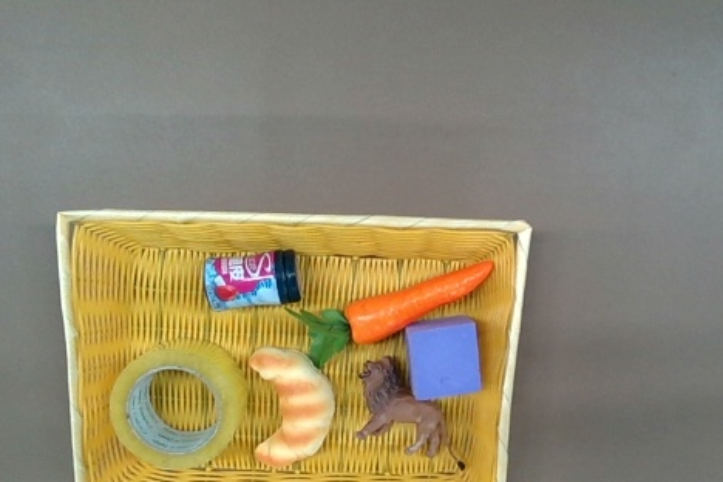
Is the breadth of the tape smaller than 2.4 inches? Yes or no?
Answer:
No
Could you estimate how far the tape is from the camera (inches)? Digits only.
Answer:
21.4
